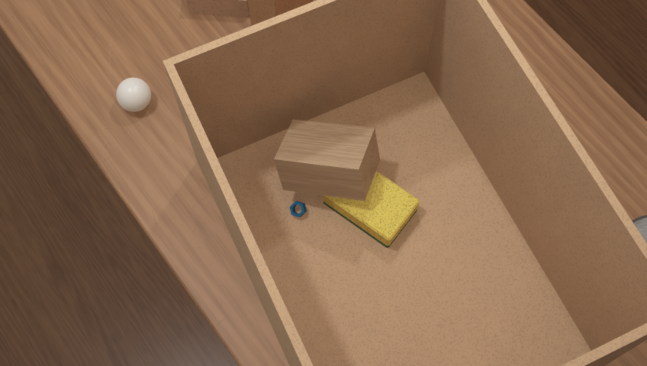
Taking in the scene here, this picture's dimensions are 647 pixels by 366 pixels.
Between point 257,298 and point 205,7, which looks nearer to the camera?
point 257,298

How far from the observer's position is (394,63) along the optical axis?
951 millimetres

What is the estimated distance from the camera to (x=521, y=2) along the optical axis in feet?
3.430

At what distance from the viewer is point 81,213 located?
5.993 feet

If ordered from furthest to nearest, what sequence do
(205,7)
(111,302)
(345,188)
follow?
(111,302), (205,7), (345,188)

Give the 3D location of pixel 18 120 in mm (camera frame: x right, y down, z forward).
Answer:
(-704, -145, 1918)

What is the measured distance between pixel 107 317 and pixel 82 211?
0.824 feet

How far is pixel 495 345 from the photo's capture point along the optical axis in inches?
34.35

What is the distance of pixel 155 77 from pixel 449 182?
1.226 feet

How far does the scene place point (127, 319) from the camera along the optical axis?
5.688ft

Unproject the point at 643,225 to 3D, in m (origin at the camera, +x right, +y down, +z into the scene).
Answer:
(0.347, 0.046, 0.900)

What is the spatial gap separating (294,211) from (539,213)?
0.867ft

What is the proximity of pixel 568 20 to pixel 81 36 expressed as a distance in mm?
1354

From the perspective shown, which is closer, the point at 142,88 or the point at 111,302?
the point at 142,88

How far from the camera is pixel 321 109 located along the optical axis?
38.14 inches

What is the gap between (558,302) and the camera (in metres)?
0.890

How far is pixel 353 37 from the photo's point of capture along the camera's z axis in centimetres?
85.9
